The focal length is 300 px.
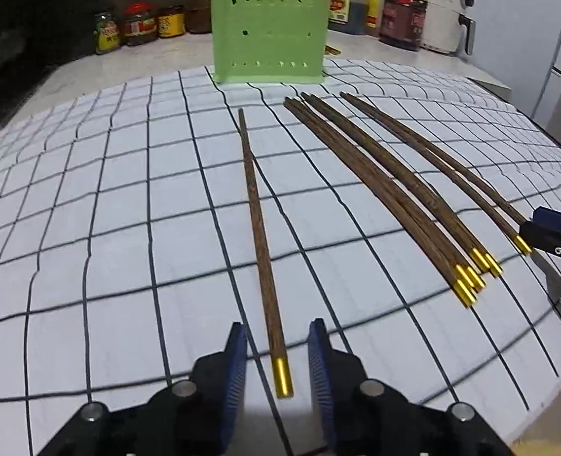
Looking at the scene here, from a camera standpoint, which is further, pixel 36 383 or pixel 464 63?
pixel 464 63

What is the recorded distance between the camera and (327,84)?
0.354 metres

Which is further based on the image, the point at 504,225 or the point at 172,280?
the point at 504,225

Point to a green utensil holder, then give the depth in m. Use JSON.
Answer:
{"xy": [271, 32], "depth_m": 0.303}

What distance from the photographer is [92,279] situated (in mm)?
140

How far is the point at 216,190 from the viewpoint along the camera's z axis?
0.194m

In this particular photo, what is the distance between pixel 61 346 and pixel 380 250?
0.178m

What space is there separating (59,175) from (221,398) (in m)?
0.238

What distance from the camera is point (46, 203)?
7.23 inches

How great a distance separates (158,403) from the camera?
0.064 m

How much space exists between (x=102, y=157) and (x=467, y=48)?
0.954m

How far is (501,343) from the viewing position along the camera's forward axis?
12.5cm

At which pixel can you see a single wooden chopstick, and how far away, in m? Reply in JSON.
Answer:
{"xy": [259, 243], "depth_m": 0.164}

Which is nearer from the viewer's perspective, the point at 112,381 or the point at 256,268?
the point at 112,381

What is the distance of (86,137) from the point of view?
0.247 metres

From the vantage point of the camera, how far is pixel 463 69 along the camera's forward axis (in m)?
0.624

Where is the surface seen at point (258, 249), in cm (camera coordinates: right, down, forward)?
(-1.2, 1.2, 16.1)

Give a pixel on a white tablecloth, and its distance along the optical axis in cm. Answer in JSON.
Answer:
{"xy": [79, 247], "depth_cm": 15.5}

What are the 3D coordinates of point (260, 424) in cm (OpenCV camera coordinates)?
(-0.8, 7.6, 10.1)

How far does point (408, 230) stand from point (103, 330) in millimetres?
180
